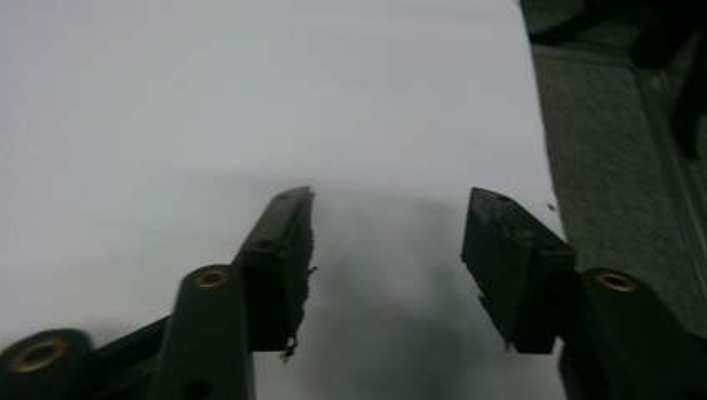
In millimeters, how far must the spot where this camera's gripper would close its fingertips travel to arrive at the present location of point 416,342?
39

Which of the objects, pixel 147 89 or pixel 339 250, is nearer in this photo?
pixel 339 250

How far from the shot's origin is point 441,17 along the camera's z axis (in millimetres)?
194

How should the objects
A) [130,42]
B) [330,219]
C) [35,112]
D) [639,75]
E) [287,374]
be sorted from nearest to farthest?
[287,374]
[330,219]
[35,112]
[130,42]
[639,75]

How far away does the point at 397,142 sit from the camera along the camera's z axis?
0.490ft

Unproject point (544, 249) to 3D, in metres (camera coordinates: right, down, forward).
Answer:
(0.036, 0.009, 0.068)

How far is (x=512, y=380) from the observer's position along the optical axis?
0.347 feet

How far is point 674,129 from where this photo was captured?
3.126ft

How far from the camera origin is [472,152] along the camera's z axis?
148 mm

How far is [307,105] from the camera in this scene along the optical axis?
0.159 metres

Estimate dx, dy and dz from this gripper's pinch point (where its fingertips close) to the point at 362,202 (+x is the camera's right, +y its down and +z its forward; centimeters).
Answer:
(-0.5, -0.5, 2.3)

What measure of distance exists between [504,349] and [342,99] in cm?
11.6

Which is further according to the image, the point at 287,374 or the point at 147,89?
the point at 147,89

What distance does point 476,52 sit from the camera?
180 millimetres

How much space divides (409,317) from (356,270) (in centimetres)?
2.3

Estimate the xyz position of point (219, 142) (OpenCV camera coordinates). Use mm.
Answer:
(-55, -23, 148)

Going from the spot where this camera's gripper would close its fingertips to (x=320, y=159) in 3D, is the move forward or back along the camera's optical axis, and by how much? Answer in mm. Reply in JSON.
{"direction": "forward", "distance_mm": 32}

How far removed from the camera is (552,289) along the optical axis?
6.9 cm

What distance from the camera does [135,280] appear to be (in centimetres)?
11.9

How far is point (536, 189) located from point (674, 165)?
108.1 cm

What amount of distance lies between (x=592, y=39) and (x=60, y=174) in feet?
4.221

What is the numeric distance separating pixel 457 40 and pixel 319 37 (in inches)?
2.78

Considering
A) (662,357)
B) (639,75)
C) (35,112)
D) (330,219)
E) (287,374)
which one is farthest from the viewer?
(639,75)

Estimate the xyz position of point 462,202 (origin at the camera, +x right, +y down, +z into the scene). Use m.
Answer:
(0.041, 0.001, 0.136)

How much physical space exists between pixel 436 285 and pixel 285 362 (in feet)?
0.173

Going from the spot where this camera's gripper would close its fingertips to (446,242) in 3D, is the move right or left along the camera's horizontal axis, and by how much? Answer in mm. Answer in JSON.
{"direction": "right", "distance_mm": 24}
